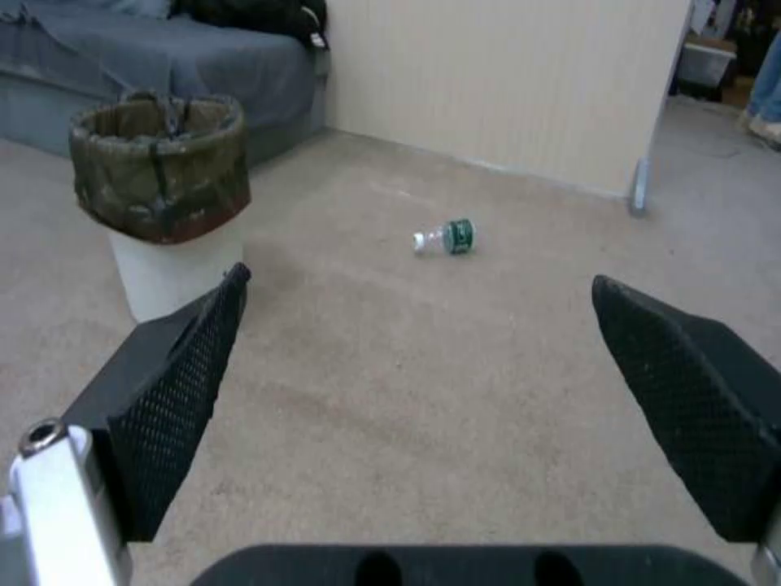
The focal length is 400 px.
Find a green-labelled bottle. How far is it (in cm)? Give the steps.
Position in the image: (446, 238)
Opposite edges: (412, 243), (474, 234)
Size in pixels = sqrt((474 - 412)^2 + (243 - 234)^2) = 63 px
Actual size: about 15.3 cm
Distance from the camera = focal length * actual size / size in pixels = 400 * 15.3 / 63 = 97.1 cm
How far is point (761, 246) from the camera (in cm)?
119.4
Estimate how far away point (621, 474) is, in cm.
54.8
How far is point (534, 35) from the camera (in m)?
1.343
